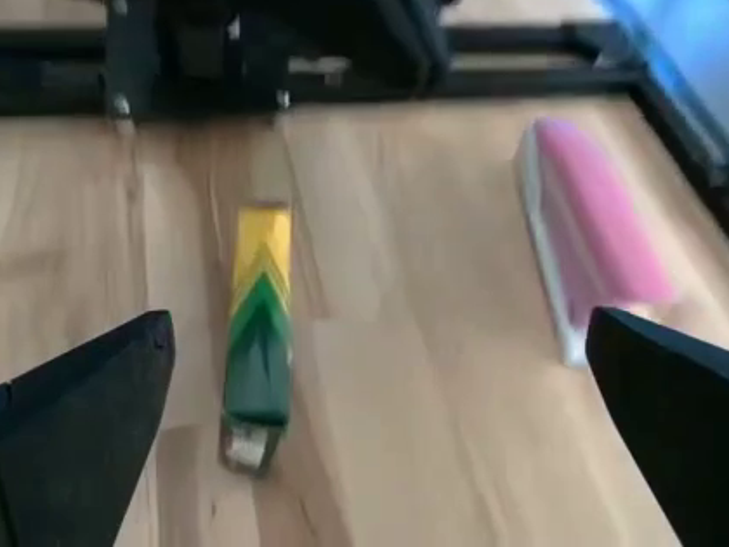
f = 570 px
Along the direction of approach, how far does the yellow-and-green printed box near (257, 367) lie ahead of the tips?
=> 3.7 inches
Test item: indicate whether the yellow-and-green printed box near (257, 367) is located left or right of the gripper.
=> Left
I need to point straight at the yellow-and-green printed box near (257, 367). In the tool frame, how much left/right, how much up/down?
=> 1.6 inches left; 2.7 inches down
